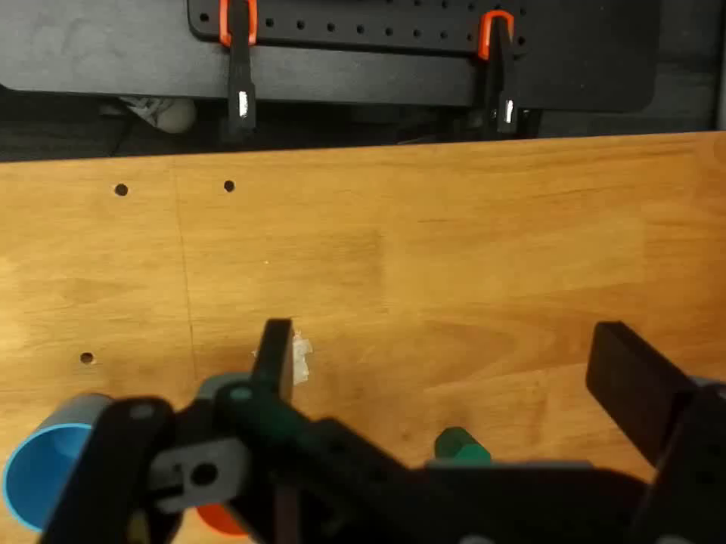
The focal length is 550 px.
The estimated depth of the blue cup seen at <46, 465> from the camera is 39.9 cm.
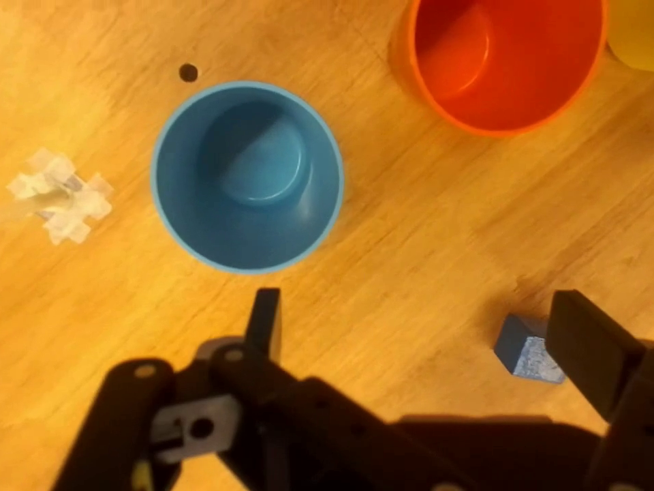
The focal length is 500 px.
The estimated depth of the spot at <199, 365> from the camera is 11.8 cm.
